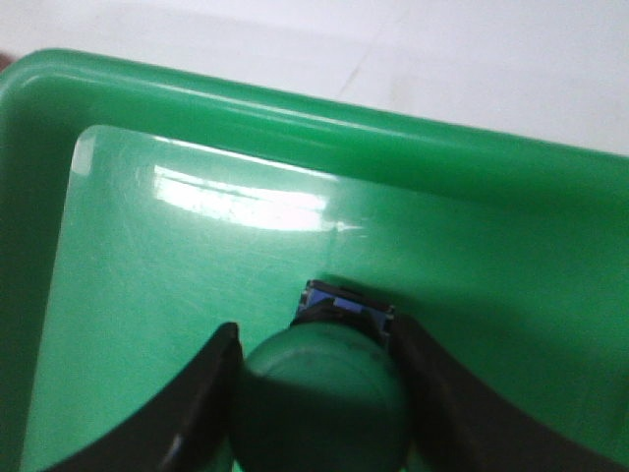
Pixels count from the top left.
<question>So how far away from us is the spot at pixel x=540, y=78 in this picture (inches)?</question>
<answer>The depth is 6.3 inches.</answer>
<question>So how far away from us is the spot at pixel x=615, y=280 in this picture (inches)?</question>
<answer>The depth is 6.4 inches.</answer>
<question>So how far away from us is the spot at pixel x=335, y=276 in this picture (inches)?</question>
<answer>The depth is 6.9 inches.</answer>
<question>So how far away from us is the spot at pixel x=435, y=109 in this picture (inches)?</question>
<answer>The depth is 6.6 inches.</answer>
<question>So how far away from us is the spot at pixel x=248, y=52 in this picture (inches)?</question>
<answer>The depth is 6.9 inches.</answer>
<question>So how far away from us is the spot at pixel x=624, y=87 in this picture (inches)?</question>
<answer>The depth is 6.2 inches.</answer>
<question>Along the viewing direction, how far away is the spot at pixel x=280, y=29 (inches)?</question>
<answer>Roughly 6.8 inches from the viewpoint.</answer>
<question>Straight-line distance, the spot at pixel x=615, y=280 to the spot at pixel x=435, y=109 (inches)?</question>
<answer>About 3.3 inches.</answer>
